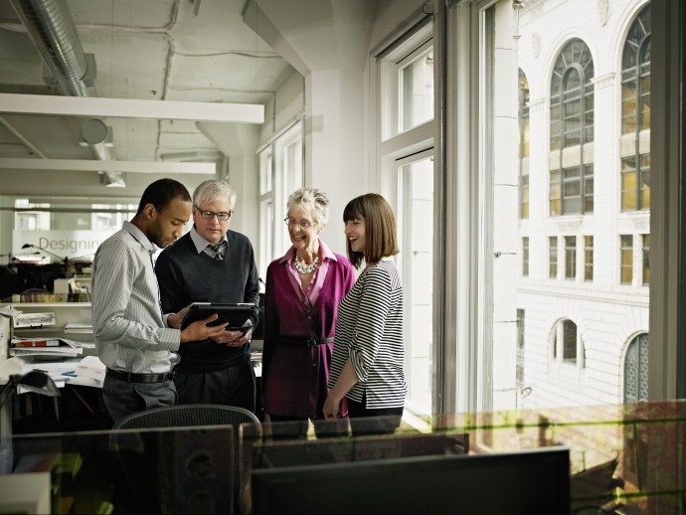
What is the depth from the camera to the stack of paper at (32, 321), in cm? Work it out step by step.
Opposite edges: (13, 321), (55, 320)
Real size across the line of sight ≈ 26.8 cm
Size in the image = √((55 - 13)² + (321 - 320)²) = 42 px
Focal length ≈ 670 px
Depth = focal length · real size / size in the image = 670 · 26.8 / 42 = 427.5 cm
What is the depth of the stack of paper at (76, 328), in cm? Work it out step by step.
Opposite edges: (64, 327), (92, 327)
Real size across the line of sight ≈ 18.3 cm
Size in the image = 92 - 64 = 28 px
Depth = focal length · real size / size in the image = 670 · 18.3 / 28 = 437.9 cm
